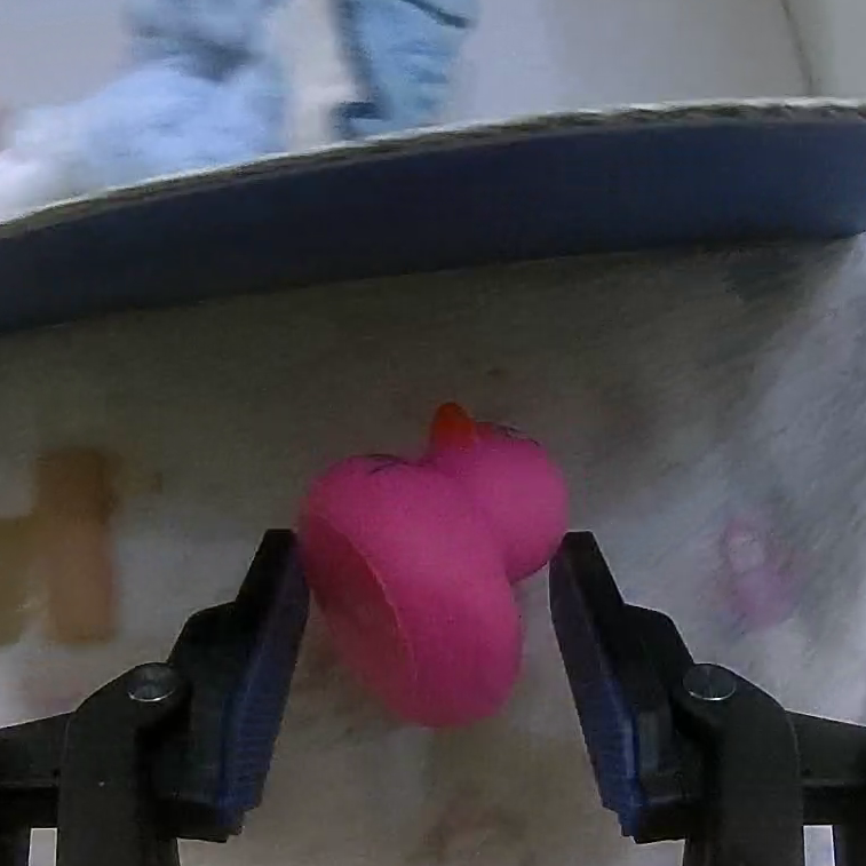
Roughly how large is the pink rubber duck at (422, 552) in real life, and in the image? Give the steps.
Real size ≈ 4.6 cm
Opposite edges: (375, 694), (468, 414)
Size in pixels = √((468 − 375)² + (694 − 414)²) = 295 px
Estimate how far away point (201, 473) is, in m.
0.164
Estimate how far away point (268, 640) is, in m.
0.087
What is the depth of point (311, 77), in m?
0.119
